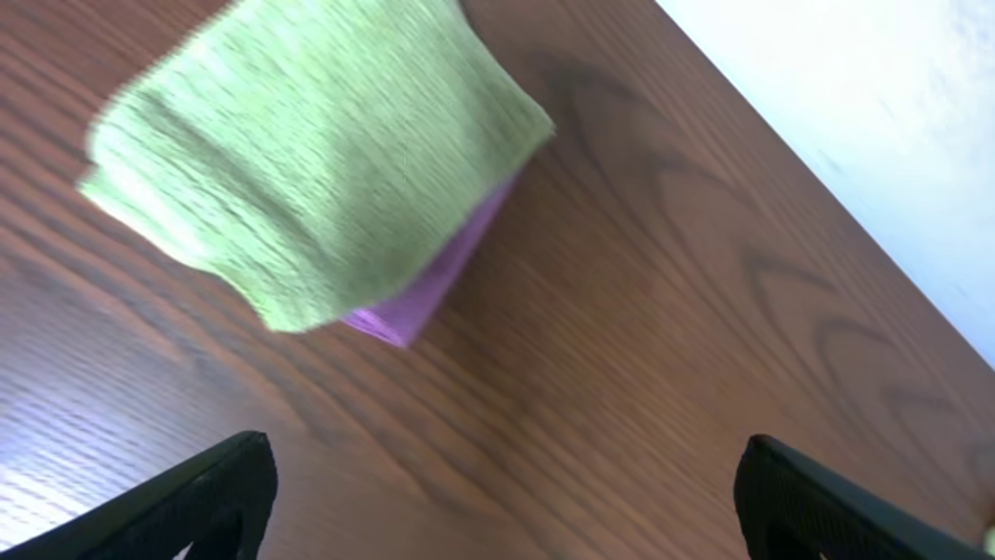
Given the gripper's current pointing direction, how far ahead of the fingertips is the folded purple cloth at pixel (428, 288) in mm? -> 156 millimetres in the pointing direction.
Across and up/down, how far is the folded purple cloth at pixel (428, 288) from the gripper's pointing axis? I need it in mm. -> The gripper should go 36 millimetres to the left and 43 millimetres down.
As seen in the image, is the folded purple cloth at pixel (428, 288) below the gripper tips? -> No.
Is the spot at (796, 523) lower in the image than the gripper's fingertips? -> Yes.
